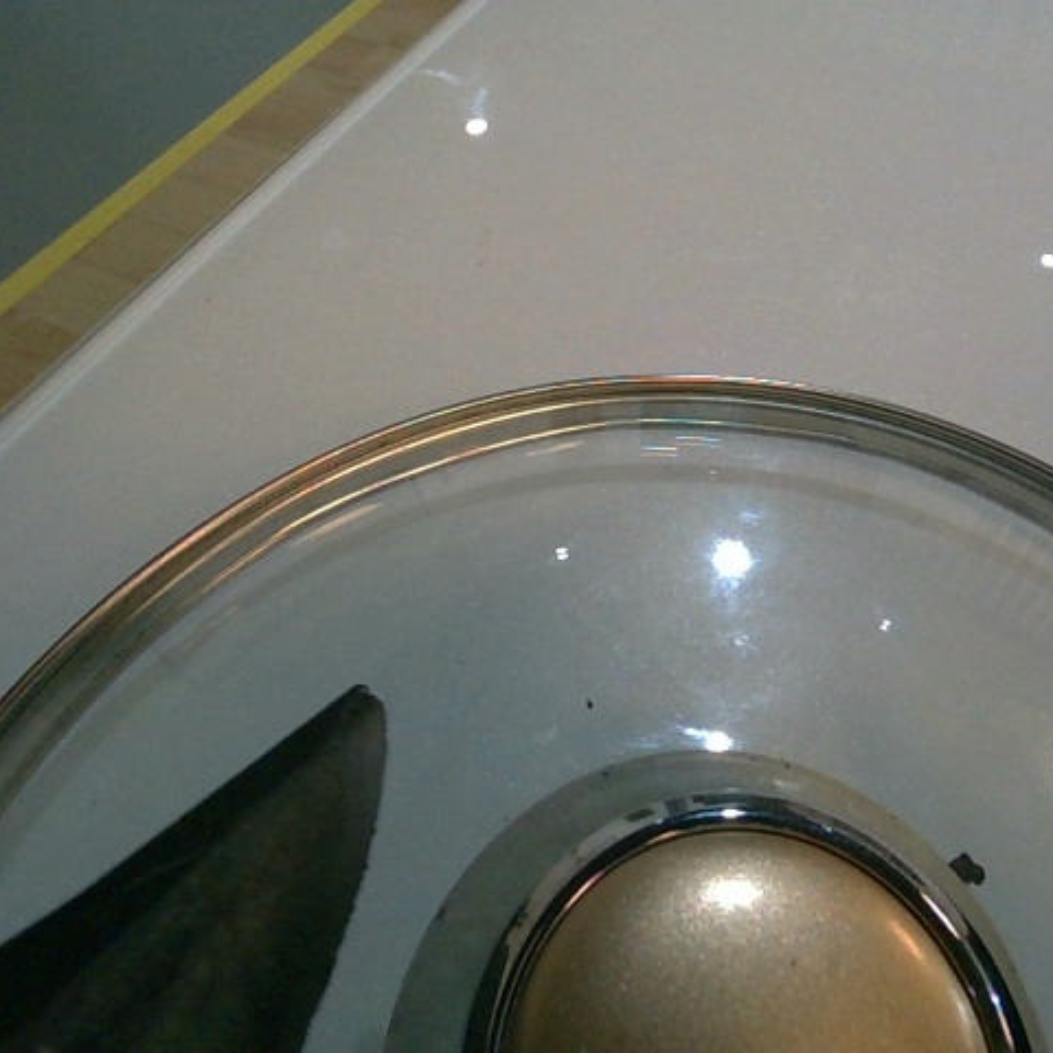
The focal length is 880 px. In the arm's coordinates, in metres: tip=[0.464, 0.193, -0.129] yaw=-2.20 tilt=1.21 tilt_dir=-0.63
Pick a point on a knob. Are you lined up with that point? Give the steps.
Knob: pixel (753, 966)
Spot straight below the gripper: (686, 874)
Offset right in the picture: about 0.002 m
Offset up in the picture: about -0.027 m
Picture right, in the arm's axes = (cos(yaw), sin(yaw)) = (cos(-2.20), sin(-2.20)) = (-0.589, -0.808)
Picture up, in the arm's axes = (-sin(yaw), cos(yaw)) = (0.808, -0.589)
Move = offset right * picture right + offset up * picture up = 0.002 * (-0.589, -0.808) + (-0.027) * (0.808, -0.589) = (-0.023, 0.014) m
Target = tip + move = (0.464, 0.193) + (-0.023, 0.014) = (0.441, 0.207) m
Length of the move = sqrt((-0.023)^2 + 0.014^2) = 0.027 m
Lined up (within 0.02 m)? 0.027 >= 0.02, so no
